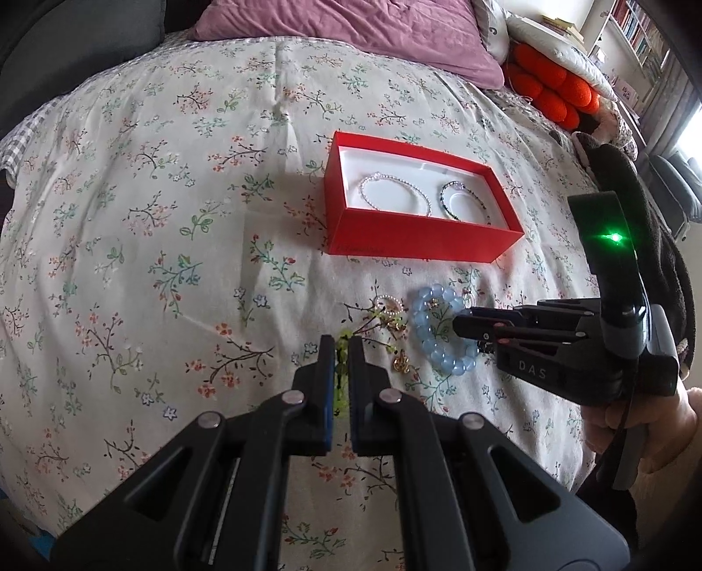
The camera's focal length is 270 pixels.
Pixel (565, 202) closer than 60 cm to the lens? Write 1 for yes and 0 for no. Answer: 1
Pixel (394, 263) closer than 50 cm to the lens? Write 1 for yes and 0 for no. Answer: 1
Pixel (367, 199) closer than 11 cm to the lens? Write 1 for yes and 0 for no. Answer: 0
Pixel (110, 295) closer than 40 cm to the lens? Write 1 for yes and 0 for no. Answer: 1
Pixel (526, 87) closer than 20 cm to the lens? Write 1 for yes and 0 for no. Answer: 0
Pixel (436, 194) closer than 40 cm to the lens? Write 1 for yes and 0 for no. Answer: 1
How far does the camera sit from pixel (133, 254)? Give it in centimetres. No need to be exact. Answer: Approximately 18 cm.
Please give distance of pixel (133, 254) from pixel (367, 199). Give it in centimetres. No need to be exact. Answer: ~20 cm
